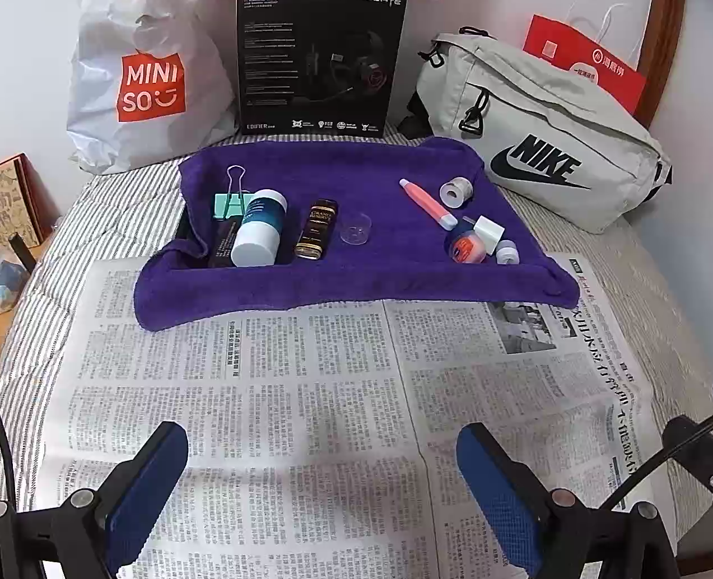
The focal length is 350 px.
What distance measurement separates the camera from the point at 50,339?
20.9 centimetres

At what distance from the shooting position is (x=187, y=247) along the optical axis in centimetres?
25.1

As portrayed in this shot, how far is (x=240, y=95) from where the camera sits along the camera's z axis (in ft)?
1.315

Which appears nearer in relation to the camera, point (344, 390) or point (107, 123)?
point (344, 390)

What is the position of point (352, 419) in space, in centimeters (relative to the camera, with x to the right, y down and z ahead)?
(-0.2, 8.3, 21.0)

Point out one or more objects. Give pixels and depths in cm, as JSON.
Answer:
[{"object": "purple towel", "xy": [328, 176], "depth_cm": 38.4}, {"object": "newspaper", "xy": [306, 389], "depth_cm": 22.0}]

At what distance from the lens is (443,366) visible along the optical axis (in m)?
0.248

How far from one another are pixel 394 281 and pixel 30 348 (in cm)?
32.6

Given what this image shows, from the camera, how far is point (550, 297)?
30.2cm

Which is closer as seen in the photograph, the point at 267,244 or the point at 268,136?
the point at 267,244

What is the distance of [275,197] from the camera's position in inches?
11.58

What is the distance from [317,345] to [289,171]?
0.226 metres

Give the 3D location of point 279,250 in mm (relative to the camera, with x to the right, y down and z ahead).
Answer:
(-67, -35, 297)

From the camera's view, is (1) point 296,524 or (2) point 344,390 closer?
(1) point 296,524

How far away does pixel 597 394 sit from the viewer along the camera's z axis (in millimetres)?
242

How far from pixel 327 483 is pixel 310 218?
228mm

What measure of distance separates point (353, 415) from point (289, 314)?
94 millimetres

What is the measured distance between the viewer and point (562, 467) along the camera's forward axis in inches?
7.85
